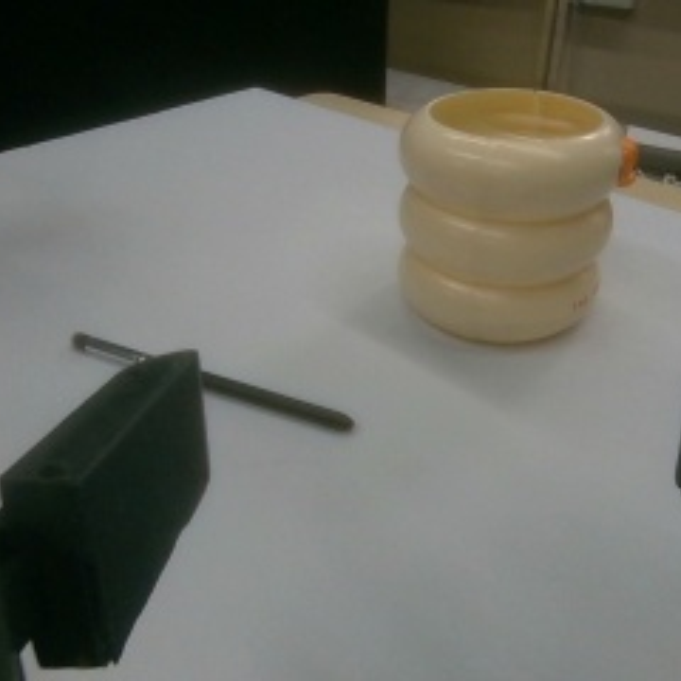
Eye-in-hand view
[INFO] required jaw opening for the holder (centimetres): 9.4
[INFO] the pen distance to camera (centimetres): 26.8
